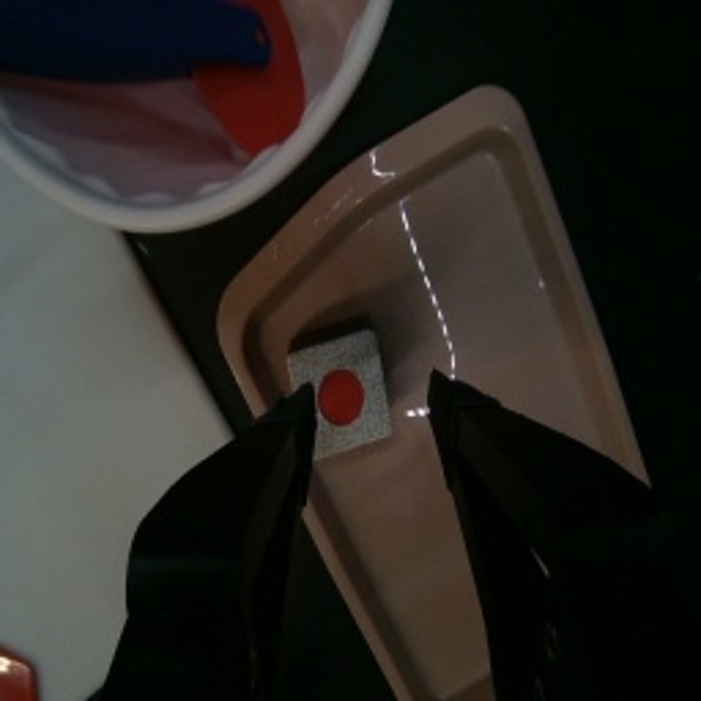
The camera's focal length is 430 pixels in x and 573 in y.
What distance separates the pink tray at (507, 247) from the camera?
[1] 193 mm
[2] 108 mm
1
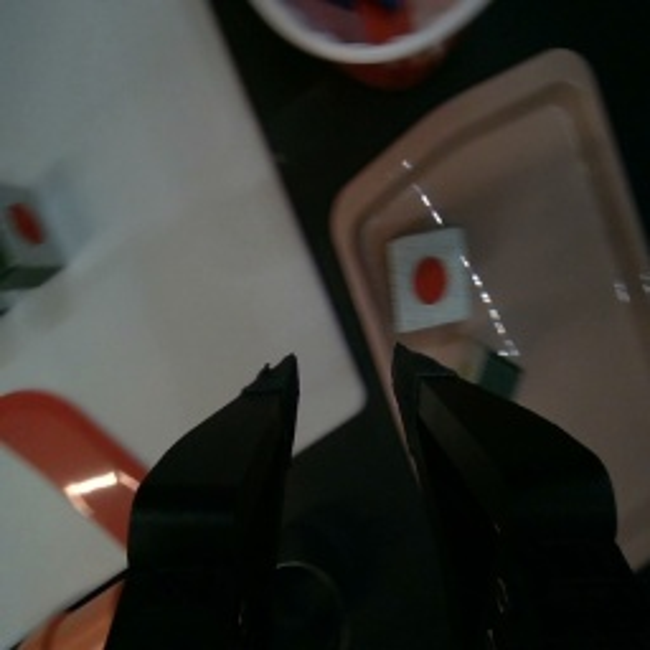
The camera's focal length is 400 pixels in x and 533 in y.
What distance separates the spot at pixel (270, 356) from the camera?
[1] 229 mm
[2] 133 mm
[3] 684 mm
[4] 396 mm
1
